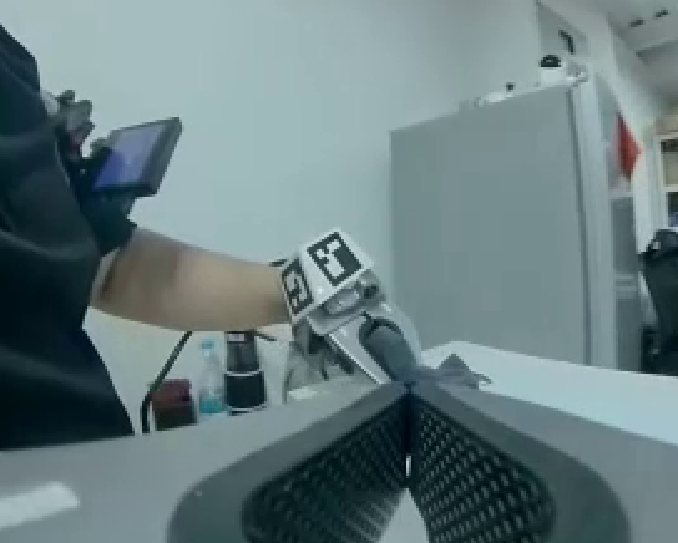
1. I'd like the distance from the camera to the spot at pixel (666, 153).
210.3 cm
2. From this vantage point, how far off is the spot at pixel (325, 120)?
102.5 cm
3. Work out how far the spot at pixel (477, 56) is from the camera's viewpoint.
129.0 cm
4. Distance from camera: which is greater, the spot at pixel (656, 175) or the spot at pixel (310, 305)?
the spot at pixel (656, 175)
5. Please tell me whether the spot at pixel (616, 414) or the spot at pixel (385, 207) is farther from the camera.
the spot at pixel (385, 207)
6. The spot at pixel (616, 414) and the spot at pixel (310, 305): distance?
30.8 cm
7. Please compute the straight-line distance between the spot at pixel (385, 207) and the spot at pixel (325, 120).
31.4 cm
